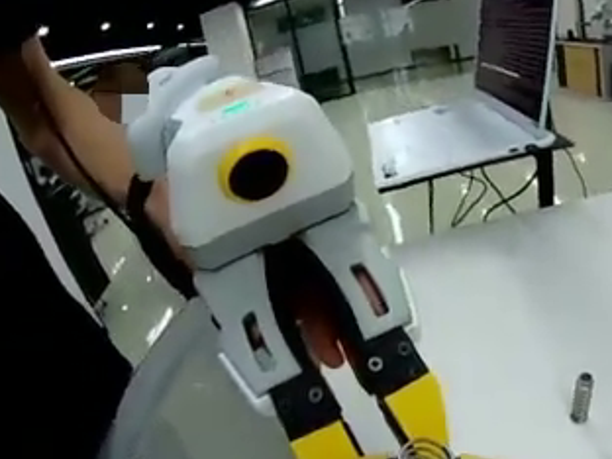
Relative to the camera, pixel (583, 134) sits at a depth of 9.8 feet.
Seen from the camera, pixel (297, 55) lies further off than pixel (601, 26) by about 6.9 feet.
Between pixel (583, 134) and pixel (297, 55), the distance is 14.4 feet.
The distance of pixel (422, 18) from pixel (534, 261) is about 19.4 feet.
